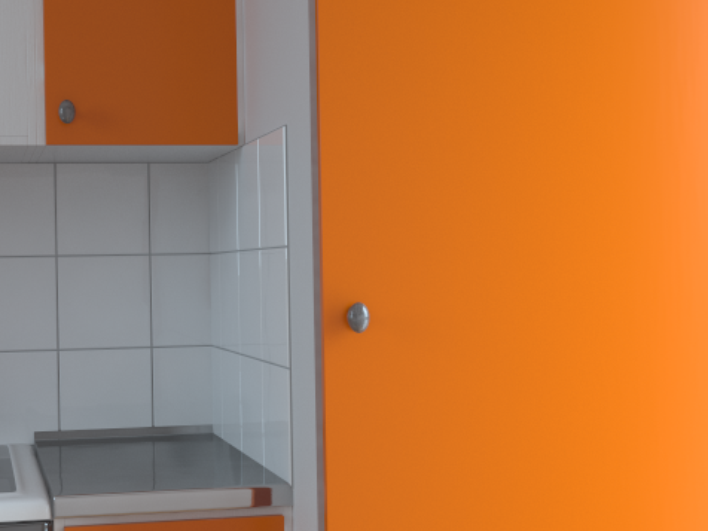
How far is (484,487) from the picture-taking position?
181 cm

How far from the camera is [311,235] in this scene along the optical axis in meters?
1.88

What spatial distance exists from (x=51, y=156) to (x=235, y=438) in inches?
24.9

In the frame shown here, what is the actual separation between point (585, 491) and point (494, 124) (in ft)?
1.70

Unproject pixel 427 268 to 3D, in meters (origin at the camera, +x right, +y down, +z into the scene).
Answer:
(0.10, 0.00, 1.80)

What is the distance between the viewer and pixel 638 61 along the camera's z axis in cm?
186

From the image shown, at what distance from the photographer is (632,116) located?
1855 mm

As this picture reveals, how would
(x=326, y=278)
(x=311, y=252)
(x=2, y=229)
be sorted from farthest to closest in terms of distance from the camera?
1. (x=2, y=229)
2. (x=311, y=252)
3. (x=326, y=278)

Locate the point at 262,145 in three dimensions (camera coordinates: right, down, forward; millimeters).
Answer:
(-151, -198, 2162)

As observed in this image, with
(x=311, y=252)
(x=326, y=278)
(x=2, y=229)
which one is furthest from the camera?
(x=2, y=229)

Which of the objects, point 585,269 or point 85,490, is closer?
point 585,269

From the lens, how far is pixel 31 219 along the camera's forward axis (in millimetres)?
2560

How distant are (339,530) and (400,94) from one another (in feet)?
1.94

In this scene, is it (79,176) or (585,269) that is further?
(79,176)

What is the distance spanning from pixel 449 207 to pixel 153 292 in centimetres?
99

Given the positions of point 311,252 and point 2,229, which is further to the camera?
point 2,229

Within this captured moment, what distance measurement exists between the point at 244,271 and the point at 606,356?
72 cm

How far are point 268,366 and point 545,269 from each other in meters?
0.53

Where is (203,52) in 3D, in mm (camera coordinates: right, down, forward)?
(-264, -372, 2295)

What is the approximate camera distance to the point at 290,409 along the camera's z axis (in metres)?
2.01

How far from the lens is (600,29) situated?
1.85 m

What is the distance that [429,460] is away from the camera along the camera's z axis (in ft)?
5.89

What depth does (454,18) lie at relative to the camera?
1.81 metres
